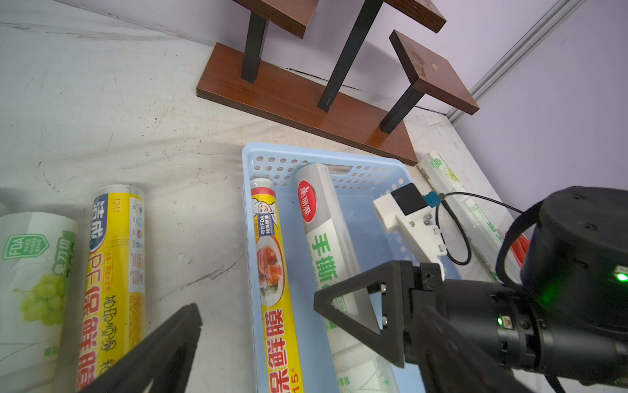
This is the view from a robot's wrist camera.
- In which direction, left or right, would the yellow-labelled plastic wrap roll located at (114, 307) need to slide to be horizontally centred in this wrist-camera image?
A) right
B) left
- A)
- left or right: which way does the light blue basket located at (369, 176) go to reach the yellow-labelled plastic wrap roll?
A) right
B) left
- B)
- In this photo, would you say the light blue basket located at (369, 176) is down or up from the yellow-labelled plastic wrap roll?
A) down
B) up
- B)
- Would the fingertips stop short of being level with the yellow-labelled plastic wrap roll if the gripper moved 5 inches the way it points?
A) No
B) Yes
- A)
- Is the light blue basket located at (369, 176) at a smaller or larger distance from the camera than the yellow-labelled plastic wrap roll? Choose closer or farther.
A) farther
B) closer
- A)
